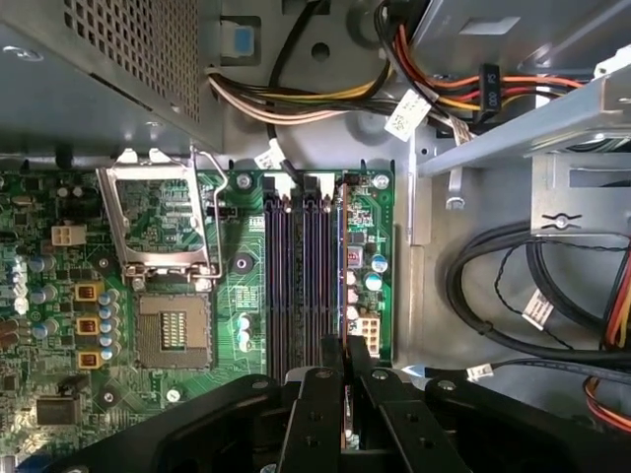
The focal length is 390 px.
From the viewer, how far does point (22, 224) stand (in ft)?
0.678

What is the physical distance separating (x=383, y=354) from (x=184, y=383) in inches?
4.34

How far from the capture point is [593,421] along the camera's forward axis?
20.8cm

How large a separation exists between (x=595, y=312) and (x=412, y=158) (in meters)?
0.138

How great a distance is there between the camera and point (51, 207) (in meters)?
0.206

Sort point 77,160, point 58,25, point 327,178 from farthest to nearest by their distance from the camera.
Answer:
point 77,160 > point 327,178 > point 58,25

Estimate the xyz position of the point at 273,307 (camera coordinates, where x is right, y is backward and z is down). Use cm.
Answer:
(-2.2, -20.5, 3.5)

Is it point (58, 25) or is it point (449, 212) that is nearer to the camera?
point (58, 25)

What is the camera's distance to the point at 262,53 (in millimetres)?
209

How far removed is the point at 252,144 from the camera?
0.698 ft

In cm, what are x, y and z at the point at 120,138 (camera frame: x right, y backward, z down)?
(-8.3, -16.4, -4.4)

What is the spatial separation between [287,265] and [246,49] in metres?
0.118

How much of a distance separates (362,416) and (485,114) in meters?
0.143

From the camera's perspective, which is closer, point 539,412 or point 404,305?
point 539,412

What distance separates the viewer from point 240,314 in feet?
0.690

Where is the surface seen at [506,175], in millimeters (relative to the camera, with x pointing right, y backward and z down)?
(106, -217, -37)

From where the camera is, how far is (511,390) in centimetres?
22.4

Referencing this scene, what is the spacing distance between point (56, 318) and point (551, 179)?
10.05 inches

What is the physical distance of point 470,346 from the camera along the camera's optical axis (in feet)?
0.737

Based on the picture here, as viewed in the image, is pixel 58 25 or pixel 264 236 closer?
pixel 58 25

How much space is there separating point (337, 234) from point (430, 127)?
75 millimetres

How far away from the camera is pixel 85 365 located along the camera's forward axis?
8.13 inches

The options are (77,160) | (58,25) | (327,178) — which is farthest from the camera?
(77,160)
